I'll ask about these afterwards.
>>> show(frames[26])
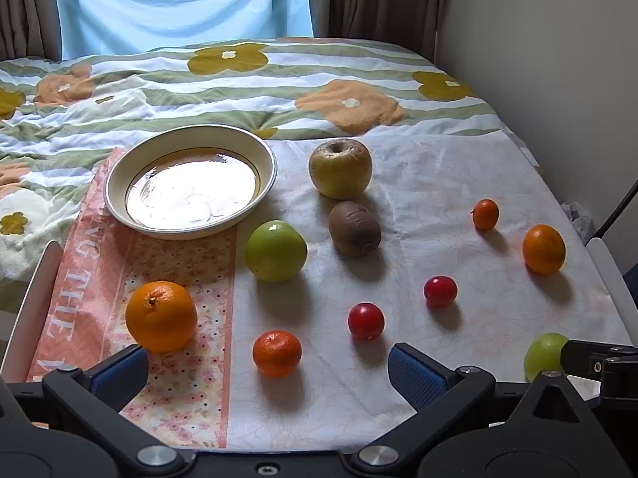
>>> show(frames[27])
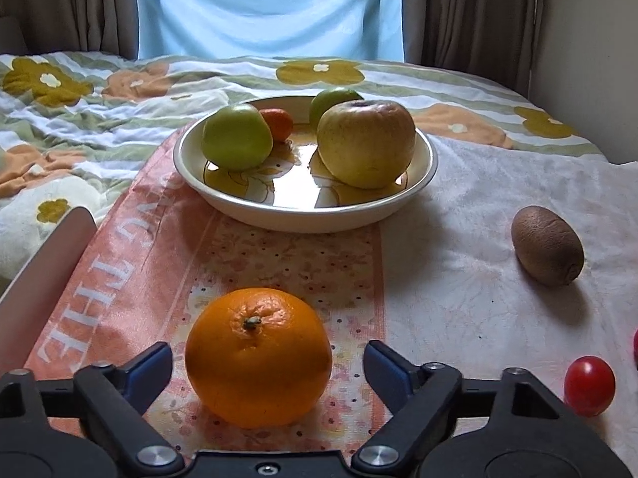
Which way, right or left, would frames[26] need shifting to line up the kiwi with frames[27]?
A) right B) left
A)
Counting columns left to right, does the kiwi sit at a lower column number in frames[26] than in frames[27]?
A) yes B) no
A)
